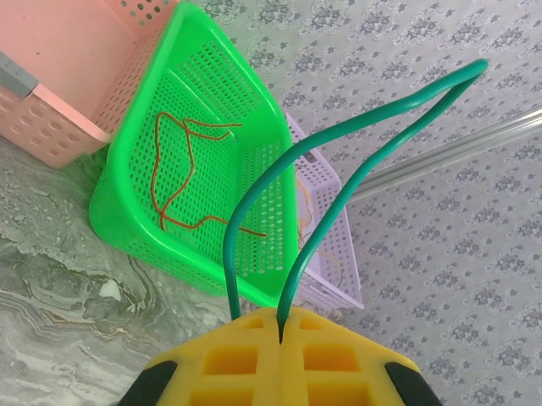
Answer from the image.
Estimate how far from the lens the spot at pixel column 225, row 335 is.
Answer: Approx. 7.4 cm.
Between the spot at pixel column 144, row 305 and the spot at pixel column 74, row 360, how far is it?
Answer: Approx. 7.9 cm.
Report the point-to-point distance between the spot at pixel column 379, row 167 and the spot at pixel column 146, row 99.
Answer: Approx. 73.3 cm.
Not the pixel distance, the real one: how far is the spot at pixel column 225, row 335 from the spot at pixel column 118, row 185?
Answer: Approx. 19.6 cm.
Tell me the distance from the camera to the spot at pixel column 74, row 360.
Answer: Approx. 25.9 cm.
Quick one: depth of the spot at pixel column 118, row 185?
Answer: Approx. 23.7 cm.
